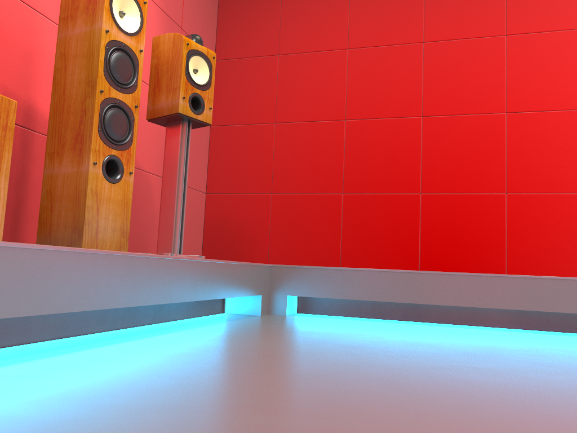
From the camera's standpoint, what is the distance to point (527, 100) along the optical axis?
3043mm

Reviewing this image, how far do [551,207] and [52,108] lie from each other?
267cm

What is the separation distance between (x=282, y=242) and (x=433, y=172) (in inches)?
42.7

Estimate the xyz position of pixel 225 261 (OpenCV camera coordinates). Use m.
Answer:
(-0.25, 0.18, 2.03)

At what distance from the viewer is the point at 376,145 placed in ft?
10.8

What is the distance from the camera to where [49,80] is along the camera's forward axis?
216 cm

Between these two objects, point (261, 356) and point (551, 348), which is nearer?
point (261, 356)

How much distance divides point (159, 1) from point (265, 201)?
141 centimetres

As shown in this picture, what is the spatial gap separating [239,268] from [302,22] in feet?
7.00

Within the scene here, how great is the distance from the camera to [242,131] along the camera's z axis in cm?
358

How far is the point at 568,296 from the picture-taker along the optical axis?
2.15 meters

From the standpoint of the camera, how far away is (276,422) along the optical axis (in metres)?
0.73

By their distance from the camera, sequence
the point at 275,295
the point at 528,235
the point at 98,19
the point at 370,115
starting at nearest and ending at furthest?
the point at 98,19 < the point at 275,295 < the point at 528,235 < the point at 370,115

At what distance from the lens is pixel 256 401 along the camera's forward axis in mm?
841

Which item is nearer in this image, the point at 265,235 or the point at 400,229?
the point at 400,229

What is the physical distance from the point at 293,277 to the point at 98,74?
51.8 inches

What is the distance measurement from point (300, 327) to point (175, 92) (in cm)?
116

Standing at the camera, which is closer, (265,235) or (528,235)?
(528,235)

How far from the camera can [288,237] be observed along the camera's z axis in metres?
3.38

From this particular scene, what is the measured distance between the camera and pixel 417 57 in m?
3.27

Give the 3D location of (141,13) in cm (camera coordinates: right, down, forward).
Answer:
(-55, -76, 187)

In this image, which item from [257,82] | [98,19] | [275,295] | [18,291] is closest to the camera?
[18,291]

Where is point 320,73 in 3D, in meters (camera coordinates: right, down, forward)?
(0.22, -0.99, 3.46)
